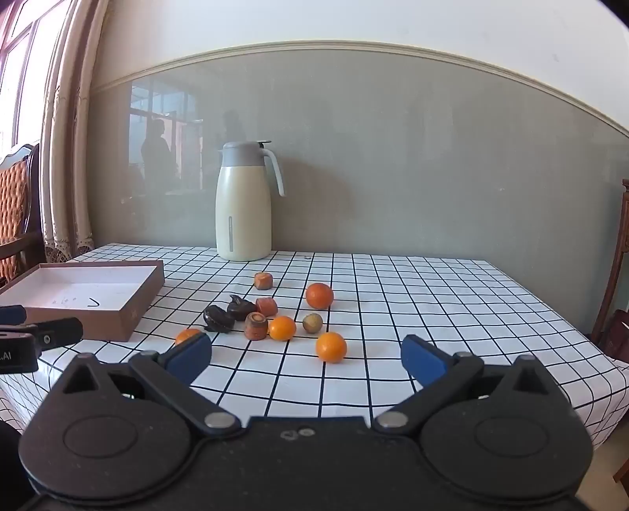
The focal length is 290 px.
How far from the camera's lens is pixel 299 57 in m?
0.628

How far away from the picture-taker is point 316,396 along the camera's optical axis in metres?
0.266

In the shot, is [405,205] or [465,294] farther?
[405,205]

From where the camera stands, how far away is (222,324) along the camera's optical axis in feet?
1.185

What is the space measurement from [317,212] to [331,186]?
7.6cm

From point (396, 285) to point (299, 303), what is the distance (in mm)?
200

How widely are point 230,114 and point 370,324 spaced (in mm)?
643

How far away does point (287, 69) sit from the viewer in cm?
64.1

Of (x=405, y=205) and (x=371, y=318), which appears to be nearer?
(x=371, y=318)

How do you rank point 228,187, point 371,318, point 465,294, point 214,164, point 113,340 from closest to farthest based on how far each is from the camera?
point 113,340 < point 371,318 < point 465,294 < point 228,187 < point 214,164

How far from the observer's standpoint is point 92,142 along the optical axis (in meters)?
0.738

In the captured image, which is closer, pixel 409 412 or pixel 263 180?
pixel 409 412

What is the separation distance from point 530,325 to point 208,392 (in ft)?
1.568

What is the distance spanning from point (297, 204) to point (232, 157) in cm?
21.4

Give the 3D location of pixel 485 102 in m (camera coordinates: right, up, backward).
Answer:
(0.484, 0.456, -0.601)

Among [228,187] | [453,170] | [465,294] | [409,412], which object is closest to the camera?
[409,412]

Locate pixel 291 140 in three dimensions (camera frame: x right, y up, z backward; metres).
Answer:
(-0.044, 0.324, -0.697)

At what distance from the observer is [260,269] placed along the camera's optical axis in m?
0.626

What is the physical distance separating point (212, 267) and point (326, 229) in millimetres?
307

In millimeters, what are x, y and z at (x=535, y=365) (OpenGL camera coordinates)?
(72, -31, -69)

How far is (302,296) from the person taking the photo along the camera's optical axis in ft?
1.635

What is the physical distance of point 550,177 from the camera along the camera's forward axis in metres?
0.629

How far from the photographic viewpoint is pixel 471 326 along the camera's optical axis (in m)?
0.391
